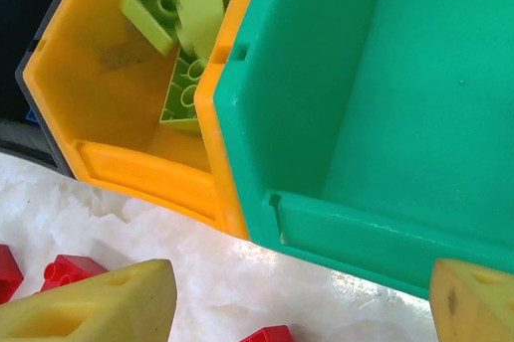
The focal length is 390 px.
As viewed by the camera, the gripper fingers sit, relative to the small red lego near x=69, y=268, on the right.
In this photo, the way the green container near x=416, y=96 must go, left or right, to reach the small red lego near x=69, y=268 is left.
